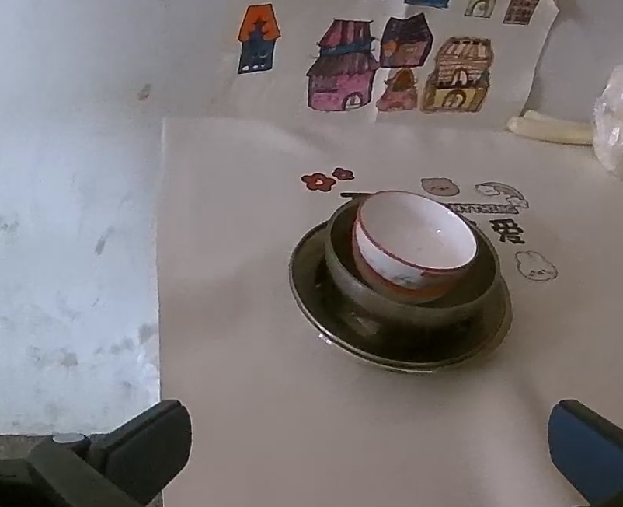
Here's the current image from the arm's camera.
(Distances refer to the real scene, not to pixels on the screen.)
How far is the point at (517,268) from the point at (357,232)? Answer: 8.0 inches
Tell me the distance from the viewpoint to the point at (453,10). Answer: 24.7 inches
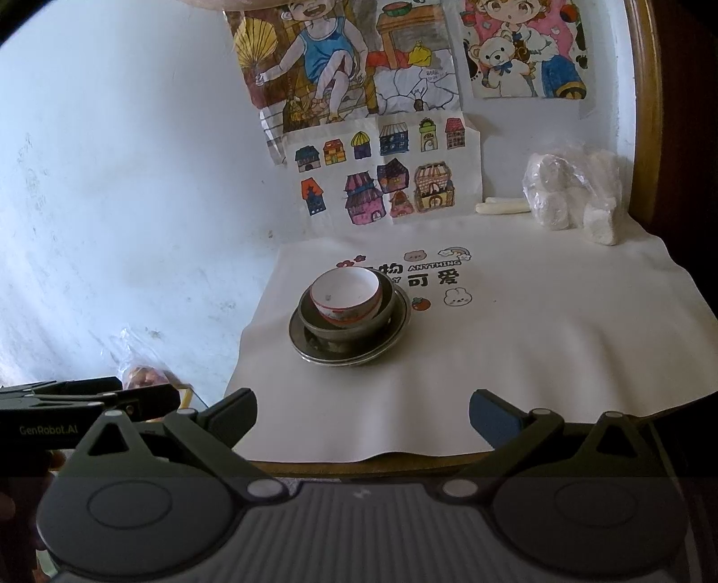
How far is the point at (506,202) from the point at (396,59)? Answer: 14.5 inches
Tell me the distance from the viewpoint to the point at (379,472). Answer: 12.6 inches
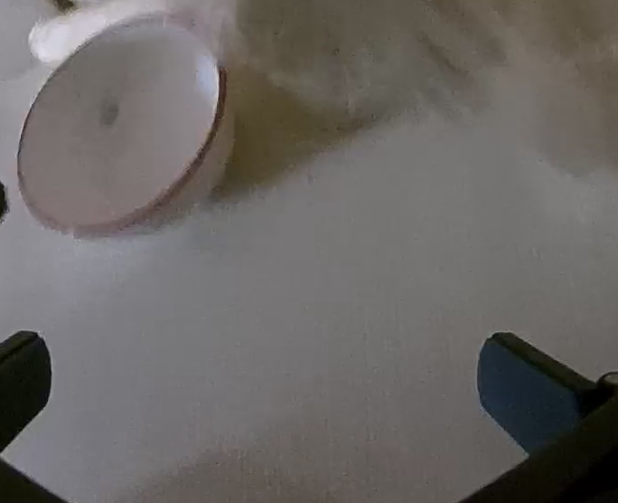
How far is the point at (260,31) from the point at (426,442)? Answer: 5.3 inches
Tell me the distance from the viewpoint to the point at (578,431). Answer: 3.1 inches
